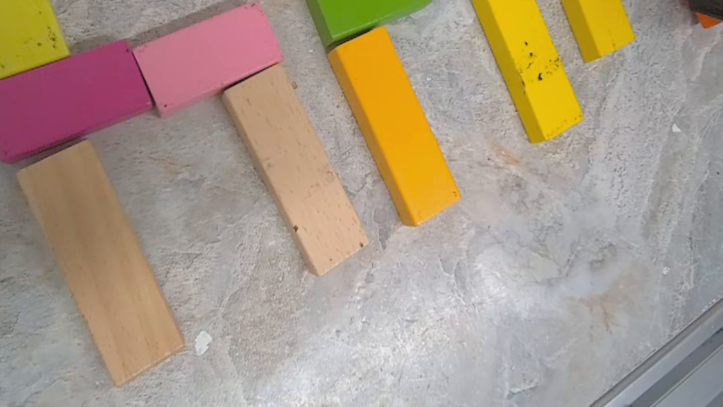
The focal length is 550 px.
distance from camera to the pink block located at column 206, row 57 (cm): 24.7
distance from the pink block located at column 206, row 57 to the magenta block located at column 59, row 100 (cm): 6.1
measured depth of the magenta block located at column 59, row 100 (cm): 22.3
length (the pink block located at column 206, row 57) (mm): 61
